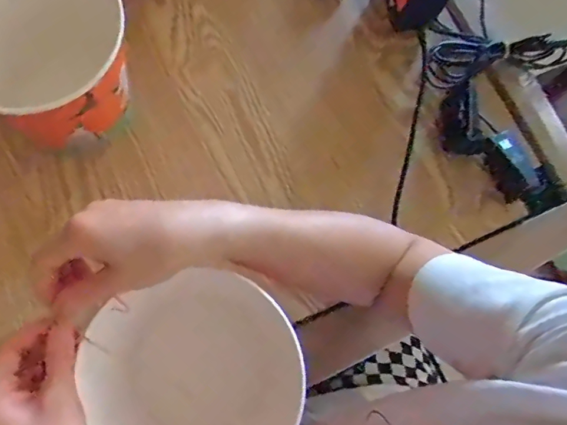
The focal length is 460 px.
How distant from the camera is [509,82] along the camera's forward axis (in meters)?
0.563

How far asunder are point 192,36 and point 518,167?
0.391m

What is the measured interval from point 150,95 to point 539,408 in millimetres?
445

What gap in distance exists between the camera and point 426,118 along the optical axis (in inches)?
20.98

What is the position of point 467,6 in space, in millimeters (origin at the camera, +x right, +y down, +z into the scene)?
(239, -270, 623)

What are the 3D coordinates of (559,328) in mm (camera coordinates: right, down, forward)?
(161, 68, 284)

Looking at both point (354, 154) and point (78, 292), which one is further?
point (354, 154)

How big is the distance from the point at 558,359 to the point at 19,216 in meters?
0.473

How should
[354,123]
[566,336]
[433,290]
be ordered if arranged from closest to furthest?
[566,336] < [433,290] < [354,123]

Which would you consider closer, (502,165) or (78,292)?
(78,292)

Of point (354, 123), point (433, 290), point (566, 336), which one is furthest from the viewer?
point (354, 123)

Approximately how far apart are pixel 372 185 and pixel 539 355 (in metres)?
0.266

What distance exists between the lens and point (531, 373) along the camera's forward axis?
0.279 metres

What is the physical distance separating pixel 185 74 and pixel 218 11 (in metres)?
0.089

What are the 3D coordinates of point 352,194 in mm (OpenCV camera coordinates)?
(75, -20, 518)

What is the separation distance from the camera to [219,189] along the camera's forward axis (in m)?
0.489

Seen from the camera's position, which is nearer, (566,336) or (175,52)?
(566,336)

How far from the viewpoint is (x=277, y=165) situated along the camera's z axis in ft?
1.656

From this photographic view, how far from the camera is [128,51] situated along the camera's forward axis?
0.500m

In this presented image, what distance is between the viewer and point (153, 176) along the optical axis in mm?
485

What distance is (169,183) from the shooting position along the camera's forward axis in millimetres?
485

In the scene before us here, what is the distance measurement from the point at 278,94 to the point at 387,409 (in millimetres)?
338

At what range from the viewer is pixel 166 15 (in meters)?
0.531
